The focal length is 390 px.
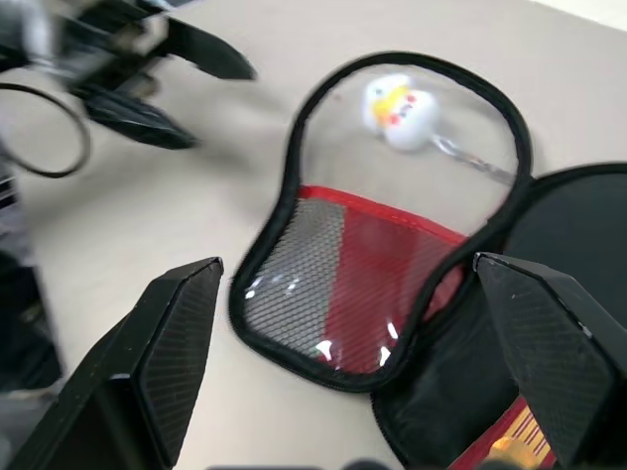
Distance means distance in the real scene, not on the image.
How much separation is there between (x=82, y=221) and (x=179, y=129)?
0.166 meters

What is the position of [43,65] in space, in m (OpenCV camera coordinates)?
(-0.161, -0.101, 0.228)

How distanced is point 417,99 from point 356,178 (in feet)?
0.261

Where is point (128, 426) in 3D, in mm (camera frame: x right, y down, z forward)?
(-30, 31, 62)

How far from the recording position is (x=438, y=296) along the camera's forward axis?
0.237 metres

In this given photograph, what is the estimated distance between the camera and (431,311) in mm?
234

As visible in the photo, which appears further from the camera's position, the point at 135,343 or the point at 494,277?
the point at 494,277

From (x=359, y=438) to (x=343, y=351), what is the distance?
46 millimetres

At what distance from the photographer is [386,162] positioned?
31.7cm

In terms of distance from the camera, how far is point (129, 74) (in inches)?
9.72

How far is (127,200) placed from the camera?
33.5cm

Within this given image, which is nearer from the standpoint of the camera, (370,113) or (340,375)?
(340,375)

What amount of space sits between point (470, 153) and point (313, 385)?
214 mm

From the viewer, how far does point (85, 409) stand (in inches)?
2.19

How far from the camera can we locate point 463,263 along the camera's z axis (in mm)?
244

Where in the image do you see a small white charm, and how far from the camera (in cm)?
[403,111], 31.0 cm

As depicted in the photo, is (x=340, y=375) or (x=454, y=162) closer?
(x=340, y=375)

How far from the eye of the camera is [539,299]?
0.078 meters
